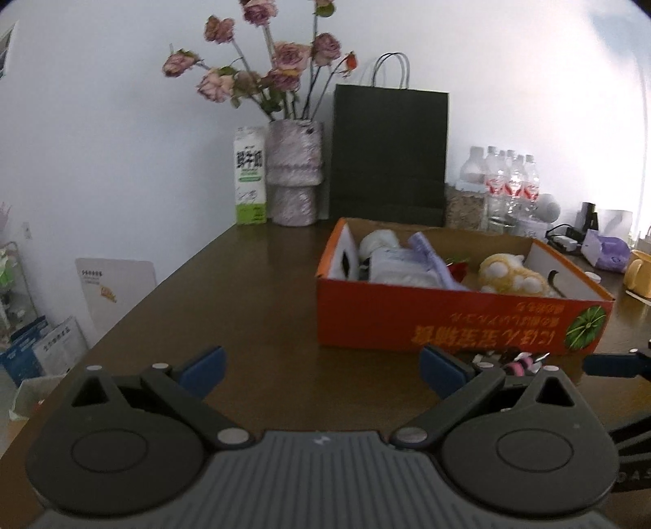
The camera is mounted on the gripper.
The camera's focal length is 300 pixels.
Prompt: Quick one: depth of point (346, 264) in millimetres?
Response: 376 millimeters

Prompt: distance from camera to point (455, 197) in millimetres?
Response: 632 millimeters

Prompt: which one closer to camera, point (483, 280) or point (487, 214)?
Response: Point (483, 280)

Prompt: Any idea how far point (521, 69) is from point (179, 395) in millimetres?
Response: 969 millimeters

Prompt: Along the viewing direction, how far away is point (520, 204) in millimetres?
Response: 667 millimeters

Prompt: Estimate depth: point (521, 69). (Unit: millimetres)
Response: 562 millimeters

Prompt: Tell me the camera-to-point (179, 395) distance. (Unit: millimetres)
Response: 74 millimeters

